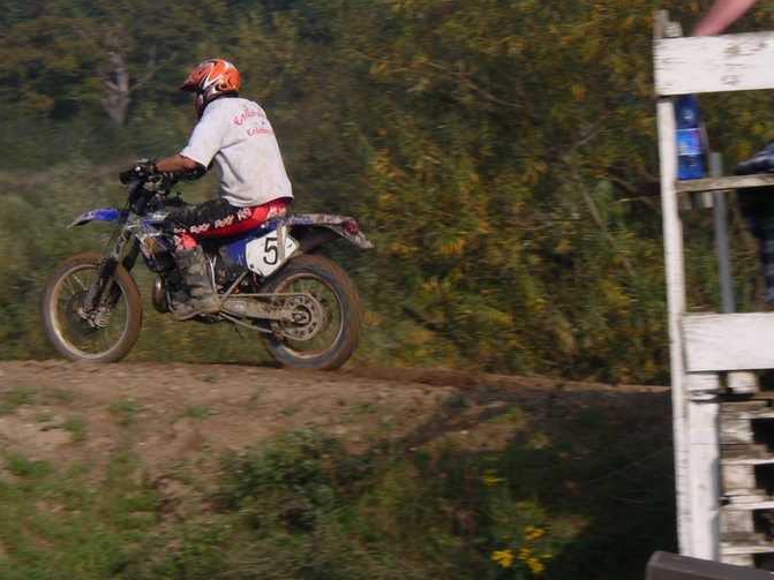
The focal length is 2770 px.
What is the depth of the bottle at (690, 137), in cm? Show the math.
Edges: (688, 95), (692, 179)
True size ~ 26.2 cm
Size in the image = sqrt((692 - 688)**2 + (179 - 95)**2) = 84 px
Distance from the camera = focal length * true size / size in the image = 2770 * 26.2 / 84 = 864.0 cm
